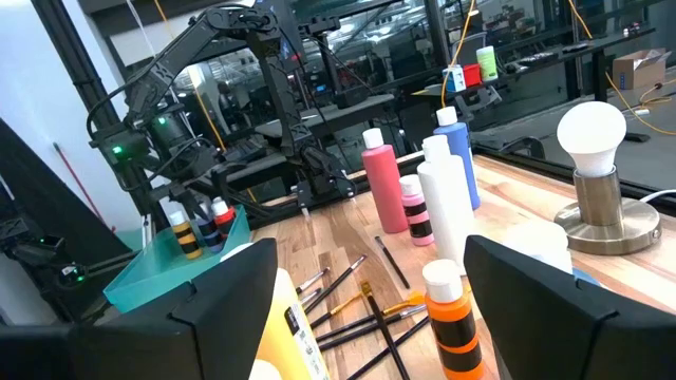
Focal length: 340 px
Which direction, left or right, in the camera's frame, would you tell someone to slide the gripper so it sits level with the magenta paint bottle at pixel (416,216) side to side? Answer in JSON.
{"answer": "right"}

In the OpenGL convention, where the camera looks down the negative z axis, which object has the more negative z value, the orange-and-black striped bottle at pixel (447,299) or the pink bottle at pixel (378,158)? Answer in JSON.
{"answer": "the pink bottle"}

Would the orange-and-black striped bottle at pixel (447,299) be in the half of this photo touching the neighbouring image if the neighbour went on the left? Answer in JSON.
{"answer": "no"}

